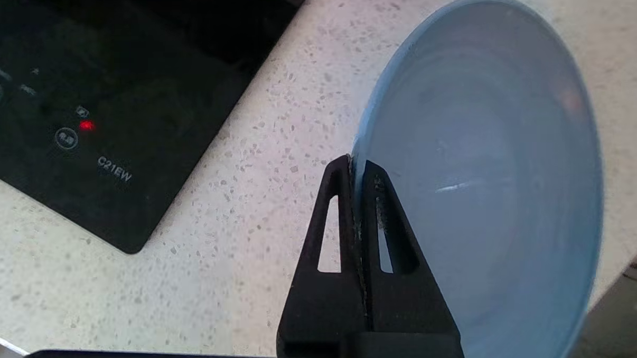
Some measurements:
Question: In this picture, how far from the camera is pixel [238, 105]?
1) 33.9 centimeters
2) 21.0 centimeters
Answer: 2

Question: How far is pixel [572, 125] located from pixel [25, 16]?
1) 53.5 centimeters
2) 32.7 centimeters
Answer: 2

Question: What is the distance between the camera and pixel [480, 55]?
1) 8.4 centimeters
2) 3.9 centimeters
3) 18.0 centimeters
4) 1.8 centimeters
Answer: 3

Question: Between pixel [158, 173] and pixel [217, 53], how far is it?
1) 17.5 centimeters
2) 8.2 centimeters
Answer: 2

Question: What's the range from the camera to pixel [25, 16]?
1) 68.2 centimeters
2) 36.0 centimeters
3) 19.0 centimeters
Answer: 3

